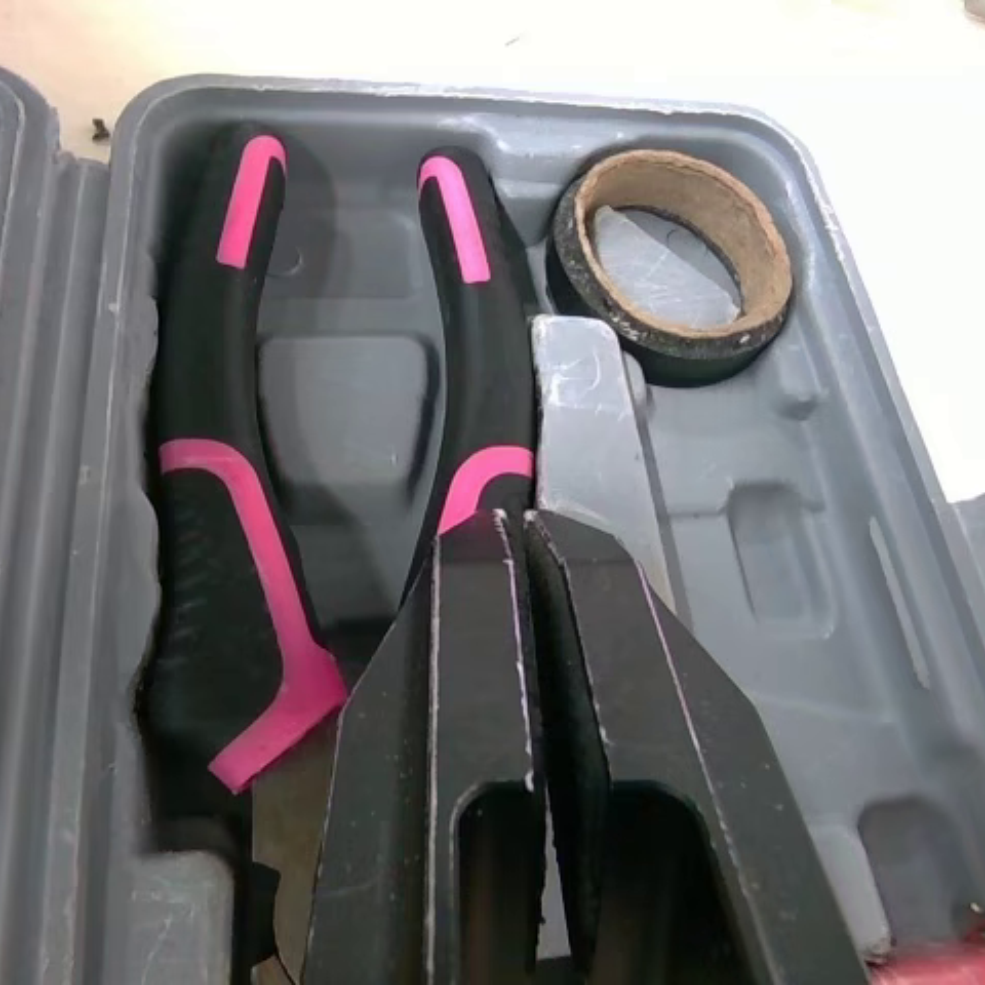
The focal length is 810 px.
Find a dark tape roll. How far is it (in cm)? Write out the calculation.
Pixel: (686, 189)
Endpoints: (570, 185), (771, 339)
Apparent size = sqrt((771 - 570)**2 + (339 - 185)**2) = 253 px
Actual size ~ 4.1 cm
Depth = focal length * actual size / apparent size = 810 * 4.1 / 253 = 13.1 cm
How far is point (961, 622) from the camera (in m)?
0.109
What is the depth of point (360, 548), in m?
0.112
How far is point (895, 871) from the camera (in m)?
0.100
